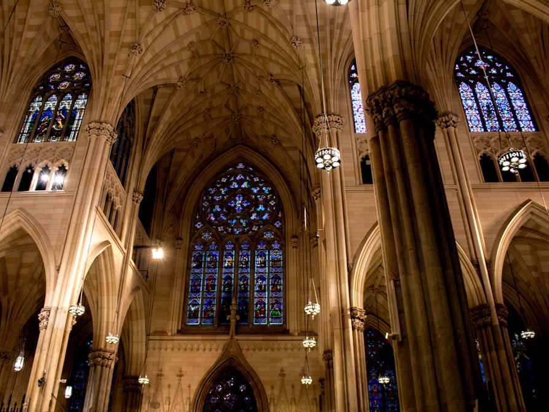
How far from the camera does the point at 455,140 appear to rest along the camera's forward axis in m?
17.5

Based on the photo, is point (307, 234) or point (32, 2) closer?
point (32, 2)

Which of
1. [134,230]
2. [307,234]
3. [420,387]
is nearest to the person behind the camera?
[420,387]

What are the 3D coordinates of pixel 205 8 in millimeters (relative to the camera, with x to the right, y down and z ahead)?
(-2798, -7966, 20880)

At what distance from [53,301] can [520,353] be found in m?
16.9

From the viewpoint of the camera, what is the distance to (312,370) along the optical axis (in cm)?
2290

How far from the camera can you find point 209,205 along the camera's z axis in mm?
27929

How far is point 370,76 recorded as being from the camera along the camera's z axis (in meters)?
10.8

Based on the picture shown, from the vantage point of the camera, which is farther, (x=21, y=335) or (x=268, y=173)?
(x=268, y=173)

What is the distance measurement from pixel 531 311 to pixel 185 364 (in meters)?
14.4

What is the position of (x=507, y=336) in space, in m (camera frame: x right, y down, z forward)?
(6.20, 3.46, 13.90)

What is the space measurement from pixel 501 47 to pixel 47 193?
1774 centimetres

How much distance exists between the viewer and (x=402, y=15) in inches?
439

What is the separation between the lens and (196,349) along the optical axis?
23.5 meters

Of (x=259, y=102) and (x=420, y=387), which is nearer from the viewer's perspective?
(x=420, y=387)

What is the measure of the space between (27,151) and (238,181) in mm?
12199

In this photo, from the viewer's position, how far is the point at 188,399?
73.2ft

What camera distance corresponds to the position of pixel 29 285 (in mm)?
20367

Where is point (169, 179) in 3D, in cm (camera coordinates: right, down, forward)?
(-557, -141, 2737)

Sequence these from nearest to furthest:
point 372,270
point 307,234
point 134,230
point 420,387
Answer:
point 420,387, point 372,270, point 134,230, point 307,234

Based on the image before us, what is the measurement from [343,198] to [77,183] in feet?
28.9

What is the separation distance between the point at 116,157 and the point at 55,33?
5.43 m

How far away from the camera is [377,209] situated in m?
9.55
